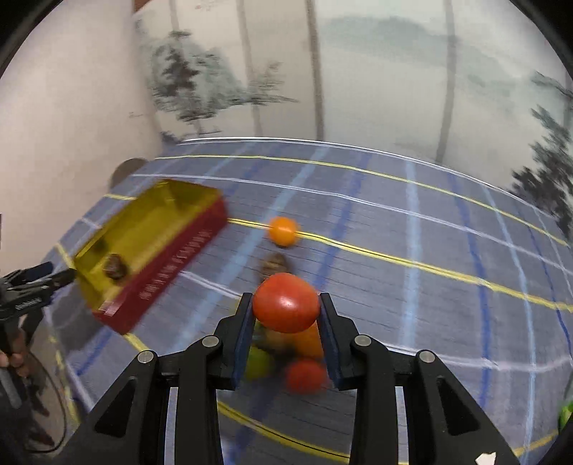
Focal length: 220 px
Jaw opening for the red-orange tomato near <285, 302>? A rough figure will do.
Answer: Probably around 3 cm.
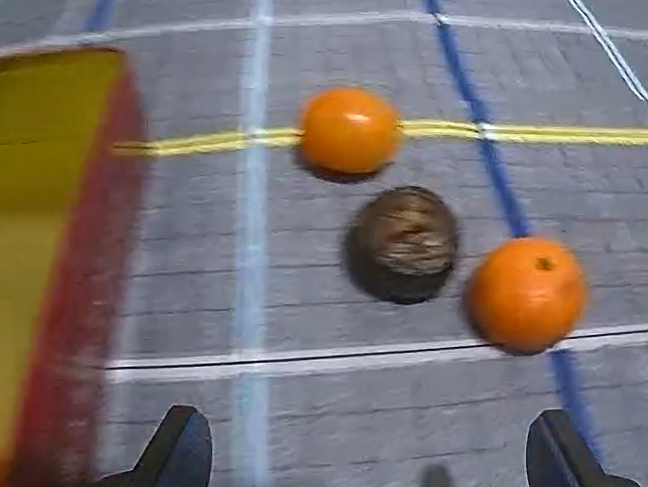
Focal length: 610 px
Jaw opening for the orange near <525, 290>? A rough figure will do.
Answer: Probably around 4 cm.
